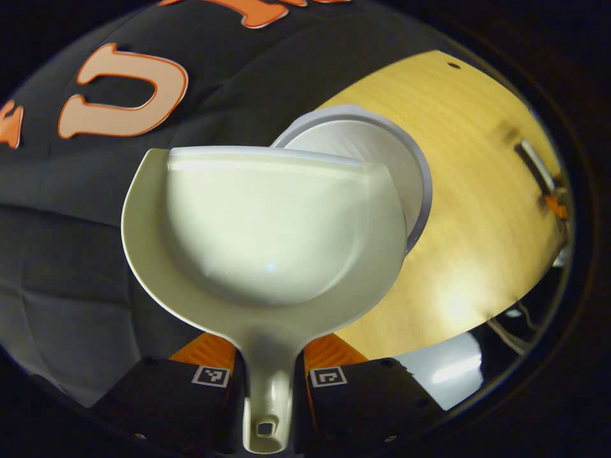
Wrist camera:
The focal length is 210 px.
How far apart, point to point, are point (142, 130) and point (159, 277)? Give it in cm.
=> 27.2 centimetres
Locate the dustpan with one point.
=> (265, 222)
